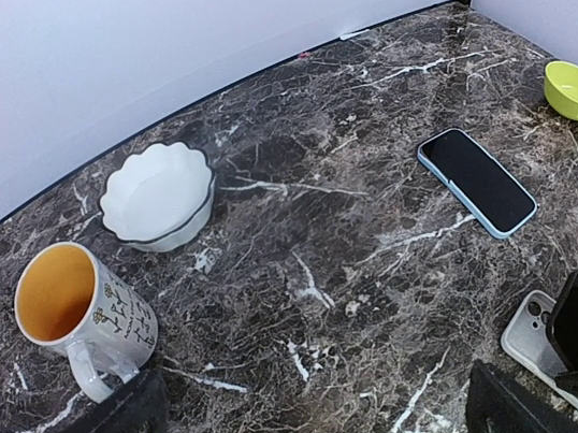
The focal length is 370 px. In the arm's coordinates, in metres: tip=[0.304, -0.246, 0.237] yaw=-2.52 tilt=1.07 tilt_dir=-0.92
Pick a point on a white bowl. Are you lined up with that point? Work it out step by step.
White bowl: at (158, 196)
Spot straight below the gripper: (329, 423)
Offset right in the picture ~ -0.196 m
Offset up in the picture ~ 0.240 m
Picture right, in the arm's axes = (cos(yaw), sin(yaw)) = (cos(-2.52), sin(-2.52)) = (-0.813, -0.582)
Picture up, in the arm's axes = (-sin(yaw), cos(yaw)) = (0.582, -0.813)
Move = offset right * picture right + offset up * picture up = -0.196 * (-0.813, -0.582) + 0.240 * (0.582, -0.813) = (0.299, -0.081) m
Goal = tip + move = (0.304, -0.246) + (0.299, -0.081) = (0.603, -0.327) m
Length of the move = sqrt(0.299**2 + (-0.081)**2) = 0.310 m
Lined up (within 0.02 m)? 0.310 >= 0.02, so no
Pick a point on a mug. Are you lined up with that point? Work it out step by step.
Mug: at (76, 305)
Spot straight below the gripper: (329, 423)
Offset right in the picture ~ -0.226 m
Offset up in the picture ~ 0.079 m
Picture right, in the arm's axes = (cos(yaw), sin(yaw)) = (cos(-2.52), sin(-2.52)) = (-0.813, -0.582)
Picture up, in the arm's axes = (-sin(yaw), cos(yaw)) = (0.582, -0.813)
Move = offset right * picture right + offset up * picture up = -0.226 * (-0.813, -0.582) + 0.079 * (0.582, -0.813) = (0.230, 0.067) m
Goal = tip + move = (0.304, -0.246) + (0.230, 0.067) = (0.534, -0.179) m
Length of the move = sqrt(0.230**2 + 0.067**2) = 0.240 m
Lined up (within 0.02 m)? 0.240 >= 0.02, so no
